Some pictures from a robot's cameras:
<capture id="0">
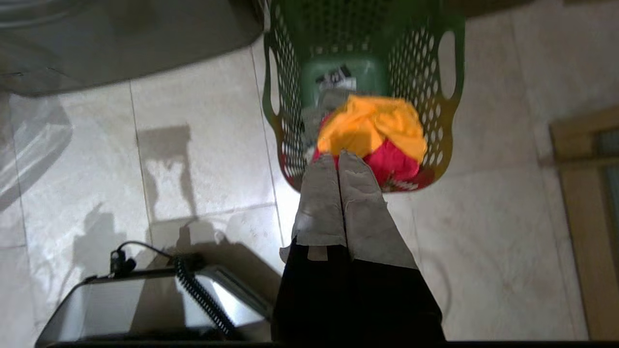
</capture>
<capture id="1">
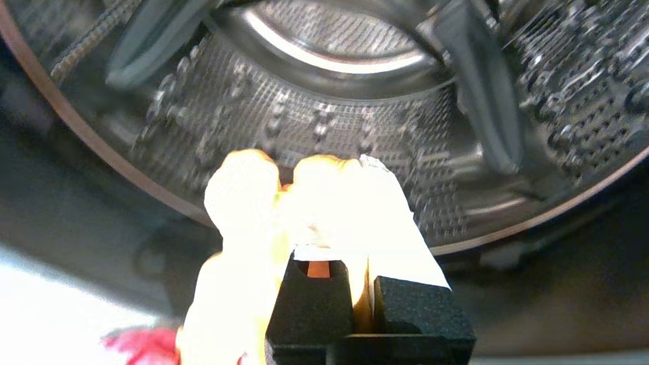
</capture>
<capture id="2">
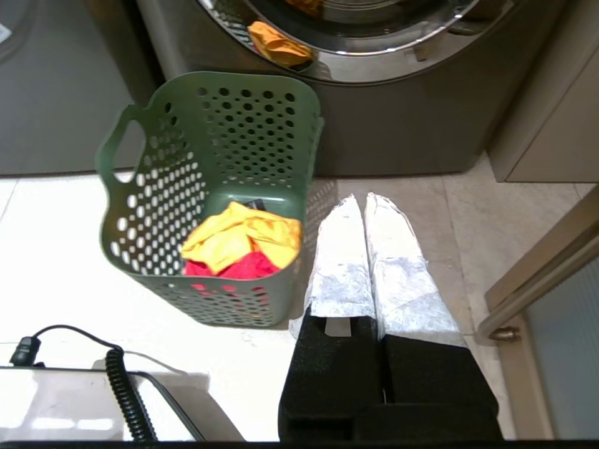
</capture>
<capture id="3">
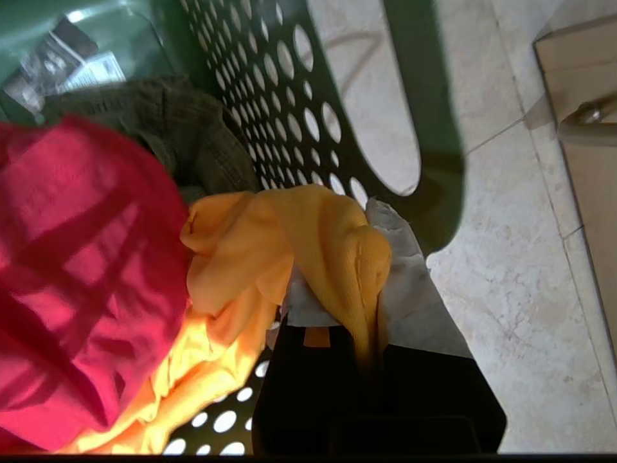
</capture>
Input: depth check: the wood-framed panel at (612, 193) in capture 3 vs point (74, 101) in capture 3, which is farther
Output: The wood-framed panel at (612, 193) in capture 3.
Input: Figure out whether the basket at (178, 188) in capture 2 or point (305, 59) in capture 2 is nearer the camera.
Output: Point (305, 59) in capture 2.
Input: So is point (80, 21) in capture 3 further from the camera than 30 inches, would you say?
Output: No.
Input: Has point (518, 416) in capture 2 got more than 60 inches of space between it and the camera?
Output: No.
